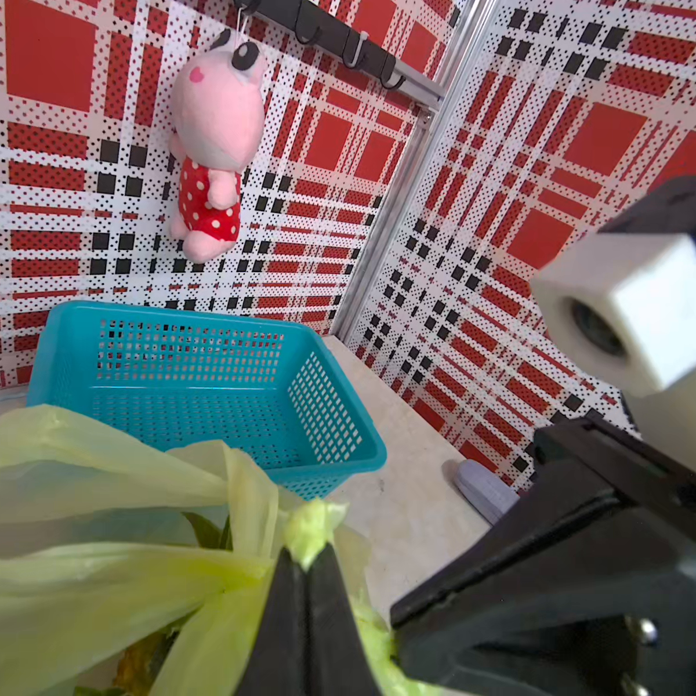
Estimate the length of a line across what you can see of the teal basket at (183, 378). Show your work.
Physical size ≈ 39.1 cm
Edges: (47, 325), (379, 437)
Apparent size = √((379 - 47)² + (437 - 325)²) = 350 px
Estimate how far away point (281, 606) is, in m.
0.073
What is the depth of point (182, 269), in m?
0.577
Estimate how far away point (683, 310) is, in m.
0.087
